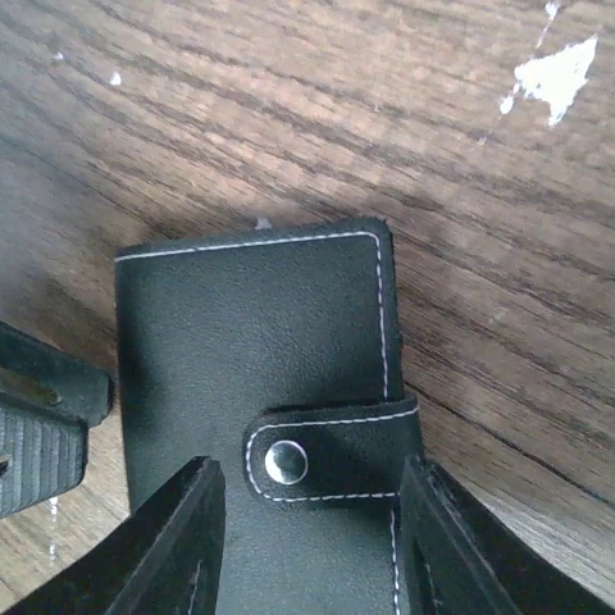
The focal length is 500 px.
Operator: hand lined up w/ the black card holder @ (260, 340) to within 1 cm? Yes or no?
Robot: no
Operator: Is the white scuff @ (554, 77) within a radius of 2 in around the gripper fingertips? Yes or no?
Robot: no
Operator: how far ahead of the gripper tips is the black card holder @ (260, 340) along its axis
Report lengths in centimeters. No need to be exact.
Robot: 3 cm
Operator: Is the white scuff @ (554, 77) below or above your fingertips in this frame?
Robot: above
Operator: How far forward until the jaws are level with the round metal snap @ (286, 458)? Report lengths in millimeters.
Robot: 14 mm
